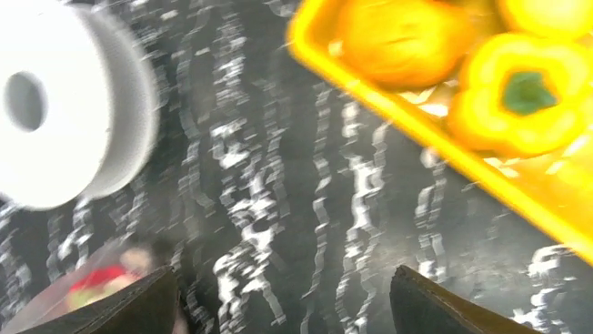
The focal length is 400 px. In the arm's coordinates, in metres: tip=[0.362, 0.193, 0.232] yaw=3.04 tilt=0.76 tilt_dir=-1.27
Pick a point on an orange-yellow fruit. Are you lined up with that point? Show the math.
Orange-yellow fruit: at (394, 37)
Spot straight below the gripper: (367, 201)
Offset right in the picture ≈ 0.023 m
Offset up in the picture ≈ 0.118 m
Picture right, in the arm's axes = (cos(yaw), sin(yaw)) = (cos(3.04), sin(3.04)) = (-0.995, 0.101)
Picture up, in the arm's axes = (-sin(yaw), cos(yaw)) = (-0.101, -0.995)
Move = offset right × picture right + offset up × picture up = 0.023 × (-0.995, 0.101) + 0.118 × (-0.101, -0.995) = (-0.035, -0.115) m
New position = tip + move = (0.362, 0.193) + (-0.035, -0.115) = (0.327, 0.078) m
Distance to move = √((-0.035)² + (-0.115)²) = 0.120 m
Lined up (within 0.02 m)? 0.120 ≥ 0.02, so no
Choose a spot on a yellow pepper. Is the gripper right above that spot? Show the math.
Yellow pepper: at (514, 99)
Spot straight below the gripper: (367, 201)
Offset right in the picture ≈ 0.095 m
Offset up in the picture ≈ 0.074 m
Picture right, in the arm's axes = (cos(yaw), sin(yaw)) = (cos(3.04), sin(3.04)) = (-0.995, 0.101)
Picture up, in the arm's axes = (-sin(yaw), cos(yaw)) = (-0.101, -0.995)
Move = offset right × picture right + offset up × picture up = 0.095 × (-0.995, 0.101) + 0.074 × (-0.101, -0.995) = (-0.102, -0.064) m
New position = tip + move = (0.362, 0.193) + (-0.102, -0.064) = (0.260, 0.129) m
Distance to move = √((-0.102)² + (-0.064)²) = 0.120 m
Lined up (within 0.02 m)? 0.120 ≥ 0.02, so no
